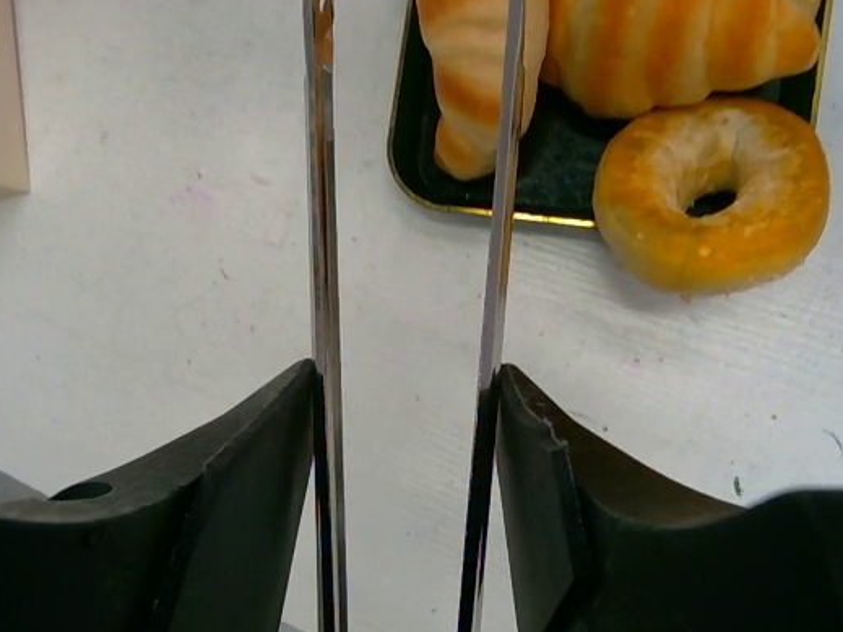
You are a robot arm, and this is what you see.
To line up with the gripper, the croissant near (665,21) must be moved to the left in this image.
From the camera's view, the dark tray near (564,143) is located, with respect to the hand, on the right.
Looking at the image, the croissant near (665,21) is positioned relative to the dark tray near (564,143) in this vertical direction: up.
